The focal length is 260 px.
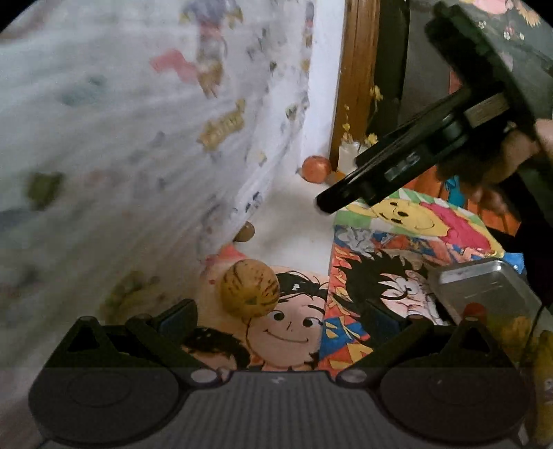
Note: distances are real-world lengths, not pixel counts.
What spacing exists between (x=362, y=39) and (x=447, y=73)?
1.118 feet

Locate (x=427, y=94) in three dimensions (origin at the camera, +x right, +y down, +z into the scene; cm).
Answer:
(44.1, -43.1, 57.9)

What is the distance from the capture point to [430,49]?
1.640 ft

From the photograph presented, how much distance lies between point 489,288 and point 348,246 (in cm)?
23.0

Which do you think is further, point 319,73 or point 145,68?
point 319,73

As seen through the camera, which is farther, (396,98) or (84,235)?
(396,98)

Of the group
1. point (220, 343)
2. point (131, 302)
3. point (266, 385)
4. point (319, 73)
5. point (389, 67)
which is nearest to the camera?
point (266, 385)

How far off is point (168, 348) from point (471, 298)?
1.149 feet

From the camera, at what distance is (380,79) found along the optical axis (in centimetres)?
61.1

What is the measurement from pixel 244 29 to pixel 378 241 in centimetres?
32.2

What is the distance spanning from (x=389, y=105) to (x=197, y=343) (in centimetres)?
77.2

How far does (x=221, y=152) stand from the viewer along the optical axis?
0.188 meters

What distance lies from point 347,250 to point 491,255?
0.886 ft

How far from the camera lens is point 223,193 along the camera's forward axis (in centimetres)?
21.3

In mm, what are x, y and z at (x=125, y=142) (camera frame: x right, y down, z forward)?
(-71, -45, 97)

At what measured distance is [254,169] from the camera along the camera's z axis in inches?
11.51

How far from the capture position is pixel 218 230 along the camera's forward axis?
0.231m

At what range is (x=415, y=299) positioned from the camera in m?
0.266

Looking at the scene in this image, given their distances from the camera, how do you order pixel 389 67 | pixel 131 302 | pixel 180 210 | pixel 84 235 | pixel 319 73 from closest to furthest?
pixel 84 235
pixel 131 302
pixel 180 210
pixel 319 73
pixel 389 67

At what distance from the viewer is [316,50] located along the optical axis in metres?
0.457

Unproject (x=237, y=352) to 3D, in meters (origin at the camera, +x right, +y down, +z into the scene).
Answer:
(-0.034, 0.093, 0.196)

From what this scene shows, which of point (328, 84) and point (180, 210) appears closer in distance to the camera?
point (180, 210)

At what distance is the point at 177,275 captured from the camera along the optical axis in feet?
0.576
